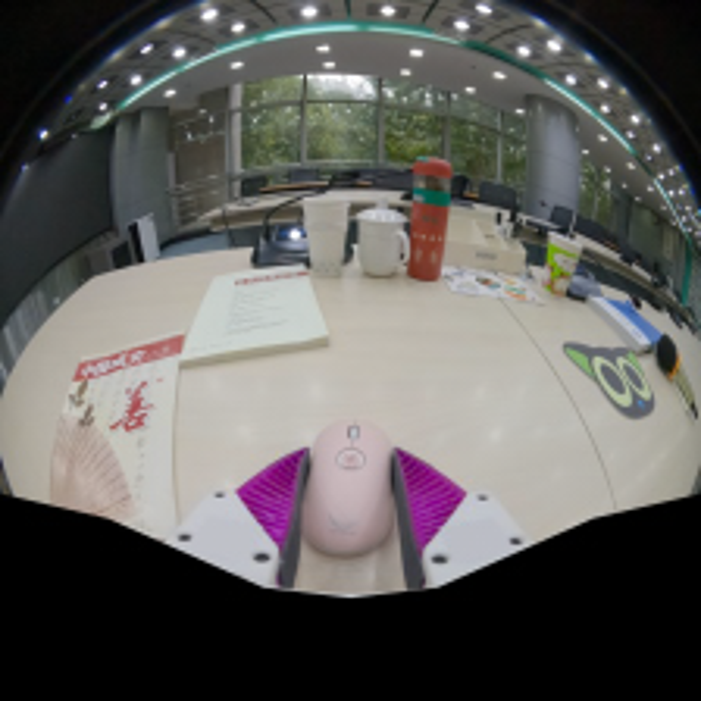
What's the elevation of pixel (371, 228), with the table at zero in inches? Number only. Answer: 3.5
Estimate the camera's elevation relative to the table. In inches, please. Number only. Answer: 7.5
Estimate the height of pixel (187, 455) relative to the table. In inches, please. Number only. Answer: 0.0
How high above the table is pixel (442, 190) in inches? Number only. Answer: 6.5
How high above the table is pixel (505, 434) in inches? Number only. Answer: 0.0
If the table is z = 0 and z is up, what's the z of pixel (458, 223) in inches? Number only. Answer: 3.2
